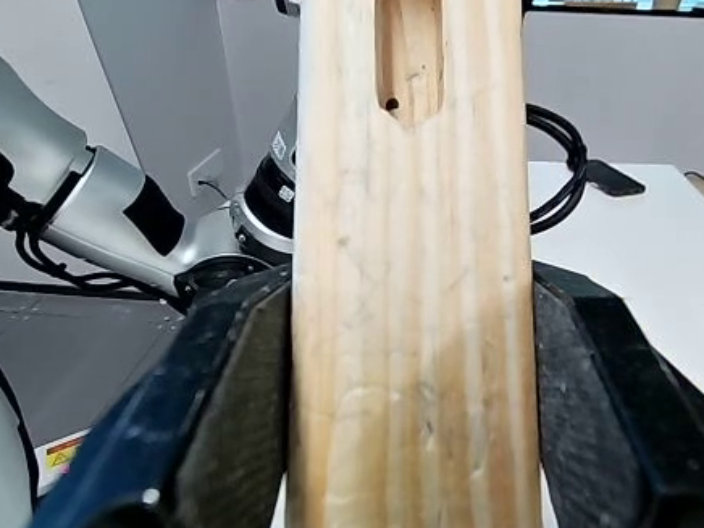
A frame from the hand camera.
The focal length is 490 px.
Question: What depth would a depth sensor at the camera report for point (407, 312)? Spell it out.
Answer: Seventy-seven millimetres

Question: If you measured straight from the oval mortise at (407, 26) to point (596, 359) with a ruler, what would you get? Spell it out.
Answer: Sixty-nine millimetres

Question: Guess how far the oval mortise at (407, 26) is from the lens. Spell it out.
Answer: Ninety-three millimetres

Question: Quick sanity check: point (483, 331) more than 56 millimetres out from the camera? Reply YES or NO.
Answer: YES

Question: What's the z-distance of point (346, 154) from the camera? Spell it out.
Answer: Eighty-three millimetres

